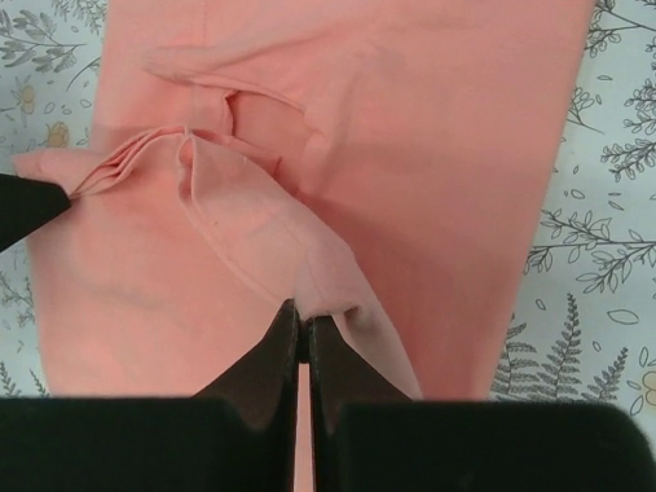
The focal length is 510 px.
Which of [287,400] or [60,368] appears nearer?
[287,400]

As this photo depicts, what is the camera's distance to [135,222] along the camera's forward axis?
24.0 centimetres

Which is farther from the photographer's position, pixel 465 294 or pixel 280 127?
pixel 280 127

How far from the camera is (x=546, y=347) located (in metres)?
0.21

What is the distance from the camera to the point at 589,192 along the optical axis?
0.20 metres

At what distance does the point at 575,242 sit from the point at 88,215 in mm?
217

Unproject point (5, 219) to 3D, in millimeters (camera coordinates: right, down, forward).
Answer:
(-140, -12, 215)

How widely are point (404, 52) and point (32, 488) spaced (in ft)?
0.69

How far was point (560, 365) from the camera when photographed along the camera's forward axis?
8.22 inches

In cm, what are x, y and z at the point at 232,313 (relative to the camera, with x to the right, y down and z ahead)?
(-4.4, 3.1, 23.2)

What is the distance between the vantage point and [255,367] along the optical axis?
0.09 meters

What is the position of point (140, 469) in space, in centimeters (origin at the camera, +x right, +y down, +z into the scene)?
(-1.2, 1.4, 3.1)

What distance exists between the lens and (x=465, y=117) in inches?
8.16

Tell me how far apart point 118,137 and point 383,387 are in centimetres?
22.3

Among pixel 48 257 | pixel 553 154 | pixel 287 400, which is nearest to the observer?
pixel 287 400

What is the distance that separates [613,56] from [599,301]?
0.308 ft

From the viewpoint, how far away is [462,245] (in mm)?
213

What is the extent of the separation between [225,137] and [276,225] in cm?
10.0

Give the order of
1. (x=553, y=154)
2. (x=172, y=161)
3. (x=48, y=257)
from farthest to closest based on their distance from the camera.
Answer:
1. (x=48, y=257)
2. (x=172, y=161)
3. (x=553, y=154)

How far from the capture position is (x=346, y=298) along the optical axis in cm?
14.8

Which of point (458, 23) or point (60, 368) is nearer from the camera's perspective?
point (458, 23)

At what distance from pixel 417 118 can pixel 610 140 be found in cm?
7.4

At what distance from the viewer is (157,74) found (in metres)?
0.25
